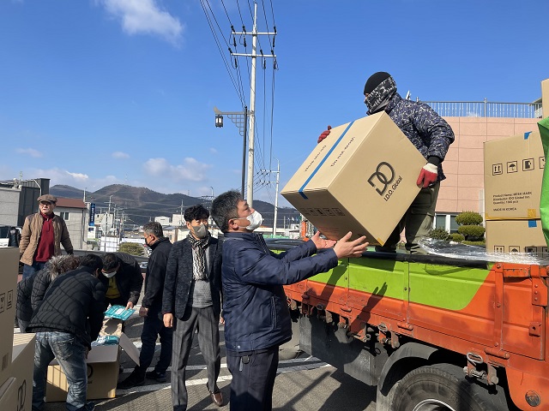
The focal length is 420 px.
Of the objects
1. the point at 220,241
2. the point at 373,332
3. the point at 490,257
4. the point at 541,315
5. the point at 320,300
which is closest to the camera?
the point at 541,315

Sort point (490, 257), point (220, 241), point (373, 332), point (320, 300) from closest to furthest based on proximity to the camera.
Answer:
point (490, 257) < point (373, 332) < point (320, 300) < point (220, 241)

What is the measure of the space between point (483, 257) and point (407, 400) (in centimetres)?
99

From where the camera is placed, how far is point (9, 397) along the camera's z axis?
6.51ft

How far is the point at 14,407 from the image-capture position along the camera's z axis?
2.07 meters

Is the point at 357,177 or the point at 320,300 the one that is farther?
the point at 320,300

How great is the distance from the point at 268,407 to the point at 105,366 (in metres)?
2.27

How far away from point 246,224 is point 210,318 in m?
1.62

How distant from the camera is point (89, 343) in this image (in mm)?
3740

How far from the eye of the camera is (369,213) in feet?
8.59

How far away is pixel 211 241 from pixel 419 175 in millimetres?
2234

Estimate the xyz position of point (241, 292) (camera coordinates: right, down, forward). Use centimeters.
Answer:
(-21, 55, 266)

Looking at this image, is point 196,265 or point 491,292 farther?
point 196,265

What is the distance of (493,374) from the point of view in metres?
2.04

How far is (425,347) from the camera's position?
255 centimetres

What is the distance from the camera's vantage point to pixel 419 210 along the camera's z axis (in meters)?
3.26

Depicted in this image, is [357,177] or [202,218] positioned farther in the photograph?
[202,218]

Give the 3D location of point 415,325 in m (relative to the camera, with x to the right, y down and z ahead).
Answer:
(0.86, 0.73, 2.57)

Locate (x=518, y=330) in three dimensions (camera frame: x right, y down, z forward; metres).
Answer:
(1.12, 0.58, 1.94)

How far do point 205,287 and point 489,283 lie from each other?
2.63 metres

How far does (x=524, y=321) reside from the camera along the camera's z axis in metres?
1.91

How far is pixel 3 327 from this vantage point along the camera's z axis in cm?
187

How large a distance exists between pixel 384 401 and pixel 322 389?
182cm
